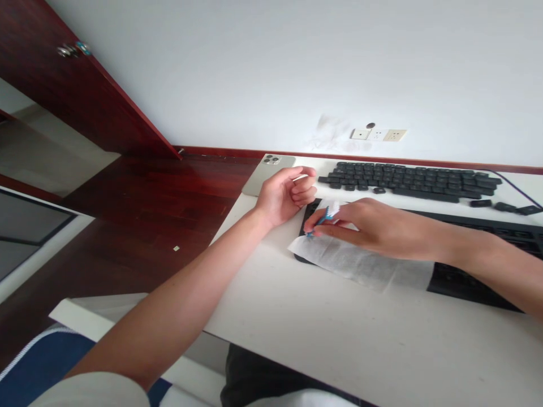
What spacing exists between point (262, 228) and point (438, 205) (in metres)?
0.291

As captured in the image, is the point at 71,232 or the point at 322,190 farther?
the point at 71,232

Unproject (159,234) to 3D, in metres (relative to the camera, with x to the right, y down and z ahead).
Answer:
(-0.802, 0.297, 1.206)

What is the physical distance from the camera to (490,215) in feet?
0.902

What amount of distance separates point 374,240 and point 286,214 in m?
0.137

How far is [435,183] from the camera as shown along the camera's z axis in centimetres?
33.2

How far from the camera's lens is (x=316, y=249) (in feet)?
0.880

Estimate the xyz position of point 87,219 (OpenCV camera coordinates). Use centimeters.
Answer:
(-149.6, 17.6, 132.8)

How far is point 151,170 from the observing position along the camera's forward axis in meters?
1.672

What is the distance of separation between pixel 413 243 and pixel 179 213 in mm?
1405

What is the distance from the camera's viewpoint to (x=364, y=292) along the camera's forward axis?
0.236 m

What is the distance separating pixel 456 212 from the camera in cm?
28.4

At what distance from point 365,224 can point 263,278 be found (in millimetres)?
172

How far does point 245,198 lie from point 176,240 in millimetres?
1046

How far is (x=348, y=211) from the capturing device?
0.201 m

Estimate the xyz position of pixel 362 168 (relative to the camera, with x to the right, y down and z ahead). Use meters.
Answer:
(0.186, -0.094, 0.372)

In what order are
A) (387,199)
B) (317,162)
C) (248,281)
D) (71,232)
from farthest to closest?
(71,232)
(317,162)
(387,199)
(248,281)

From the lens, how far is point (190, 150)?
160.5 centimetres

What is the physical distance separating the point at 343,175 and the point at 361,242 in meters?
0.214

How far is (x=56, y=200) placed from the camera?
62.52 inches

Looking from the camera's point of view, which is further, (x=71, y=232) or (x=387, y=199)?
(x=71, y=232)

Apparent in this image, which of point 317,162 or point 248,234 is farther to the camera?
point 317,162

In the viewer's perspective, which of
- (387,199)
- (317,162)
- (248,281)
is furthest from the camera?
(317,162)
